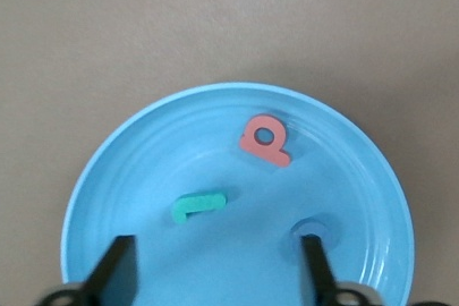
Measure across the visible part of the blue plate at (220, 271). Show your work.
Actual size ≈ 19.1 cm
Edge pixels: (65, 219), (409, 219)
Size in pixels = 409 - 65 = 344 px
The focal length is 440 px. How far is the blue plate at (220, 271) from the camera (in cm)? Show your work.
Depth = focal length · actual size / size in pixels = 440 · 19.1 / 344 = 24.4 cm
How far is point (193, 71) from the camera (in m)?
0.265
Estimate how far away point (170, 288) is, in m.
0.261
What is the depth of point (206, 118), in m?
0.255
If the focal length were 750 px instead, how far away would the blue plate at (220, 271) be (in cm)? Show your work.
Depth = focal length · actual size / size in pixels = 750 · 19.1 / 344 = 41.6 cm
